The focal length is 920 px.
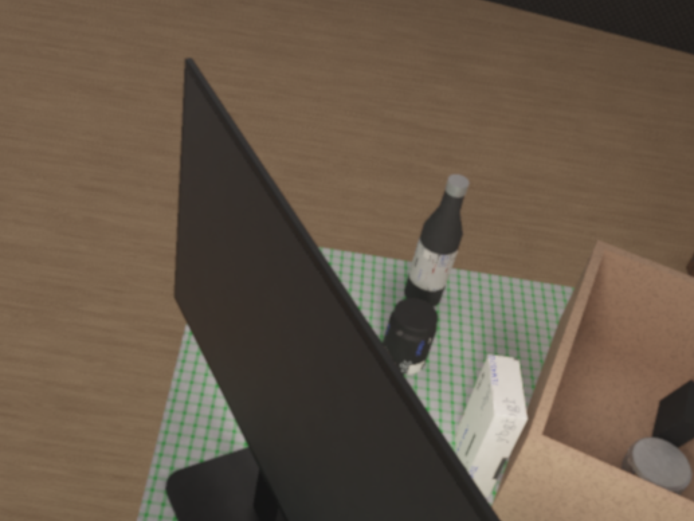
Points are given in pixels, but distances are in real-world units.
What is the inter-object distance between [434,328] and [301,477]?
1.362 feet

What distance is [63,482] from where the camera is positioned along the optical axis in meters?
2.009

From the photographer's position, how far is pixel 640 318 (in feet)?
4.556

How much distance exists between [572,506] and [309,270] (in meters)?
0.524

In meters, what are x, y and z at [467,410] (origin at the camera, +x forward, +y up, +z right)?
(1.214, -0.197, 0.158)

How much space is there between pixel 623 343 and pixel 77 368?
1362mm

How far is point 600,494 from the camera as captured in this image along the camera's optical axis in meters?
1.076

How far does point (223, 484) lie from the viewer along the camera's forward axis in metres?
1.140

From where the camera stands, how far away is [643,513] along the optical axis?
1.066 metres

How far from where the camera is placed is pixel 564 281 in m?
2.762

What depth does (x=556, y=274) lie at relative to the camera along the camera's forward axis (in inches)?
109.38

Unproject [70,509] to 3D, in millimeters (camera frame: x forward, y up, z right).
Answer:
(1966, -539, -598)

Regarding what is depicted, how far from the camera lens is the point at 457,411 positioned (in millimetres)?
1298

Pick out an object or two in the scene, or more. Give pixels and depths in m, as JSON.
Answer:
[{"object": "can", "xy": [658, 463], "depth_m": 1.242}]

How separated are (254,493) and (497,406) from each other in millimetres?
318
